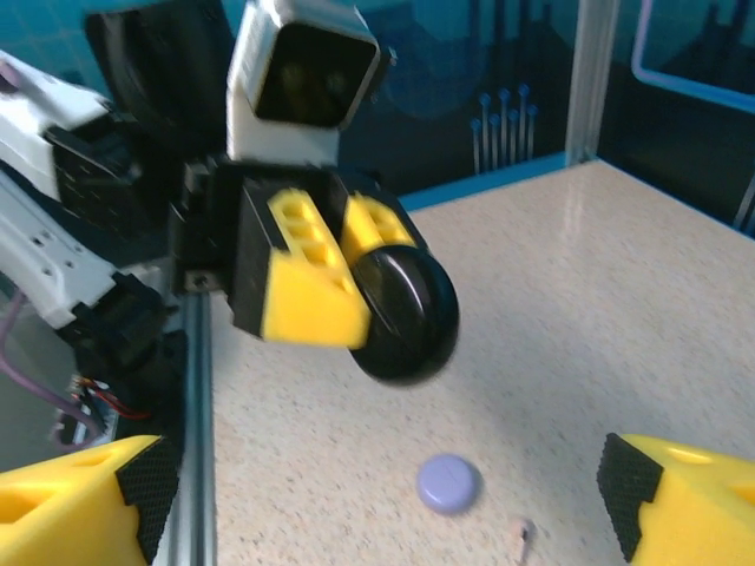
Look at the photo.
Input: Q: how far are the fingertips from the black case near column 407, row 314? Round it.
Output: 2 inches.
